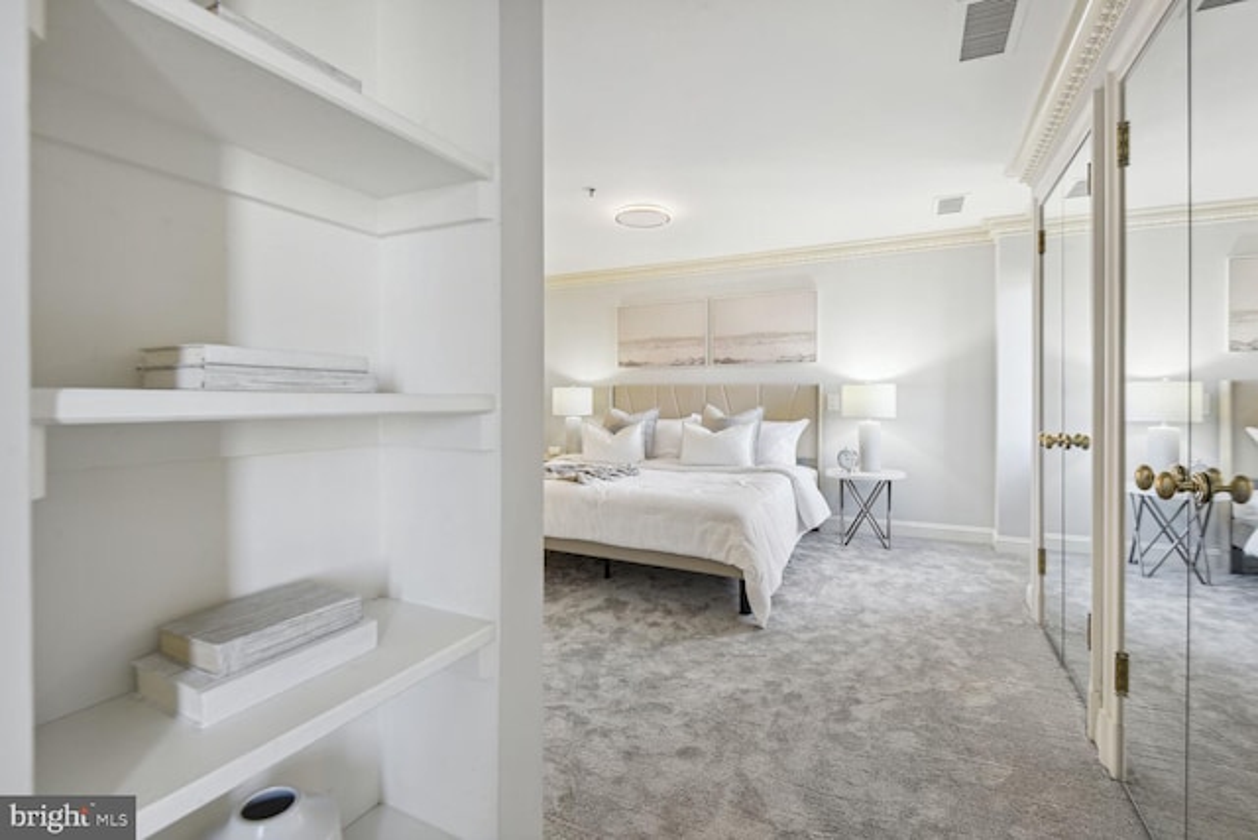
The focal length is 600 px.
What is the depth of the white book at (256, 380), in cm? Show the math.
Endpoints: (139, 376), (377, 382)
True size ≈ 28.2 cm
Size in the image = √((377 − 139)² + (382 − 376)²) = 238 px
Depth = focal length × true size / size in the image = 600 × 28.2 / 238 = 71.1 cm
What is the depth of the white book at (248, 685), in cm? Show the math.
Endpoints: (136, 687), (377, 645)
True size ≈ 30.3 cm
Size in the image = √((377 − 136)² + (687 − 645)²) = 245 px
Depth = focal length × true size / size in the image = 600 × 30.3 / 245 = 74.2 cm
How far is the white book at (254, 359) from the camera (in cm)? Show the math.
Endpoints: (139, 354), (367, 360)
True size ≈ 26.9 cm
Size in the image = √((367 − 139)² + (360 − 354)²) = 228 px
Depth = focal length × true size / size in the image = 600 × 26.9 / 228 = 70.8 cm
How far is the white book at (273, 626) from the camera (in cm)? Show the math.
Endpoints: (167, 657), (353, 591)
True size ≈ 26.5 cm
Size in the image = √((353 − 167)² + (657 − 591)²) = 197 px
Depth = focal length × true size / size in the image = 600 × 26.5 / 197 = 80.7 cm
